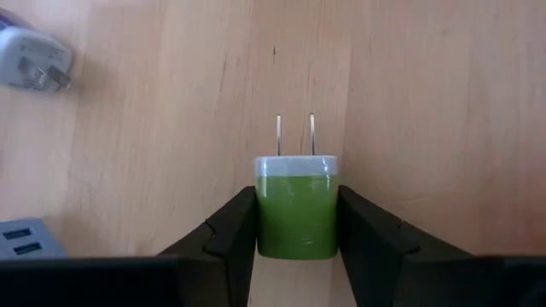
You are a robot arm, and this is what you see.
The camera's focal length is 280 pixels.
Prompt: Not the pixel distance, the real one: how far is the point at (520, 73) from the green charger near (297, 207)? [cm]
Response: 10 centimeters.

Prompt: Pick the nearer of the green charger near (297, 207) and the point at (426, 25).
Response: The green charger near (297, 207).

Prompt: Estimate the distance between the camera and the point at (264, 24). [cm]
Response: 13 centimeters.

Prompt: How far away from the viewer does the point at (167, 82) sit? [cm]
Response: 14 centimeters.

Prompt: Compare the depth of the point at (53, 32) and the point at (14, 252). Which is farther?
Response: The point at (53, 32).

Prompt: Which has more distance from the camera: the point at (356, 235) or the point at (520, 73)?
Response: The point at (520, 73).

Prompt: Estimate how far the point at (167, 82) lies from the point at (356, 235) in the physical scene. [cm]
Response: 11 centimeters.

